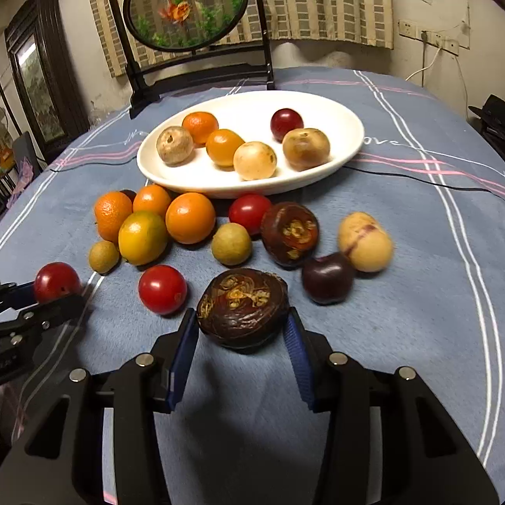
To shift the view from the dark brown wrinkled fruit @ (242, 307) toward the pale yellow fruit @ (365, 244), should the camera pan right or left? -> right
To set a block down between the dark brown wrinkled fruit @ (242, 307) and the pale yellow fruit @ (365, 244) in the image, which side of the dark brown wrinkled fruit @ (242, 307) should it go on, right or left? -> right
